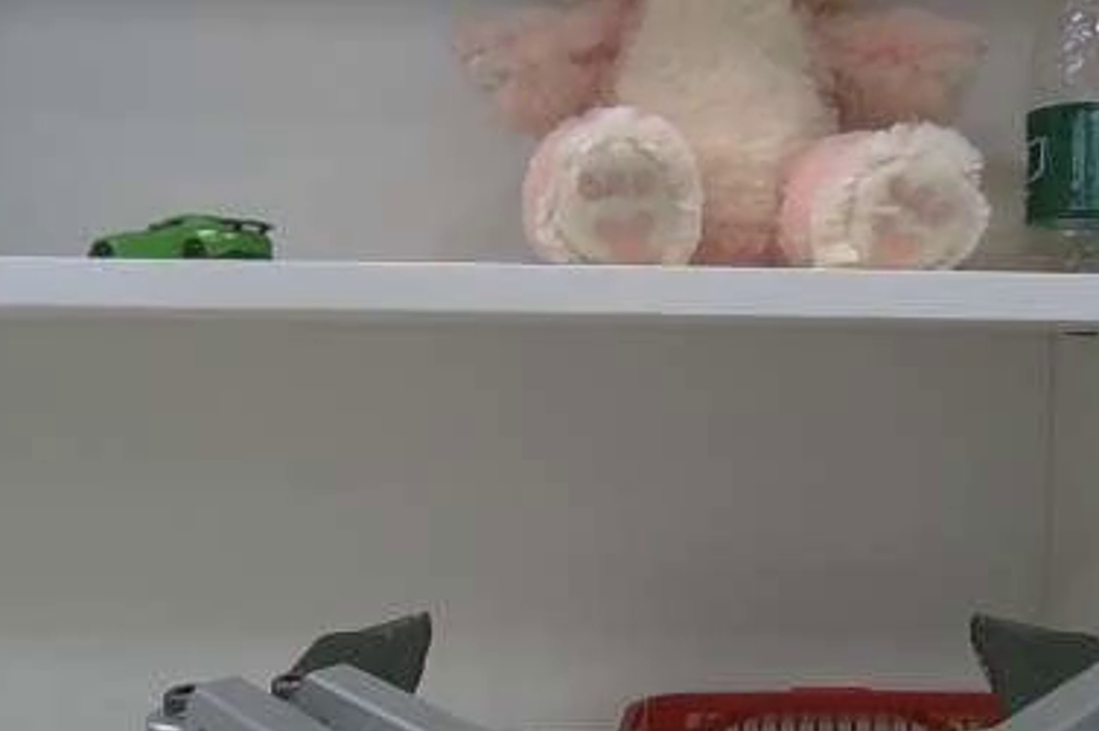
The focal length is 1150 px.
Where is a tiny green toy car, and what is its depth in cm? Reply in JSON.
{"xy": [182, 237], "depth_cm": 47.9}
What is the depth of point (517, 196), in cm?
65.7
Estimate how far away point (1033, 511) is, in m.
0.675
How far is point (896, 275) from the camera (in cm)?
42.9
